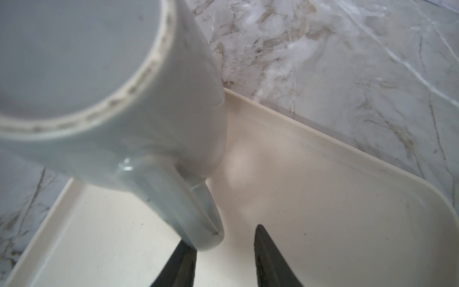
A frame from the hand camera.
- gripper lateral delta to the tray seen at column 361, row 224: right 10.3 centimeters
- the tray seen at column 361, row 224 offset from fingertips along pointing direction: 2.2 centimeters
